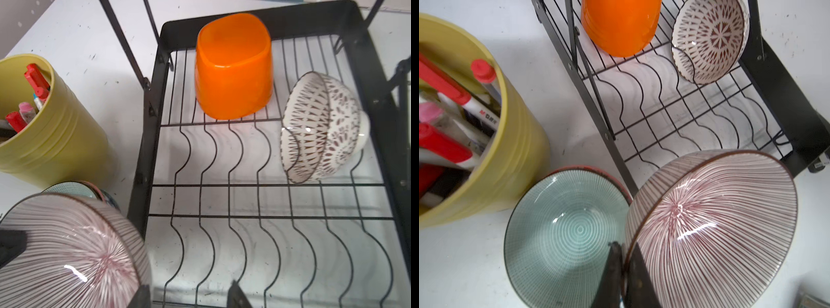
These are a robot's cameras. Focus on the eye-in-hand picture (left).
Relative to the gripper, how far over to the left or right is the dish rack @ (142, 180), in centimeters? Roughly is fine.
left by 5
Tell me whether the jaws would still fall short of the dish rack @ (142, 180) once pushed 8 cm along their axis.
yes
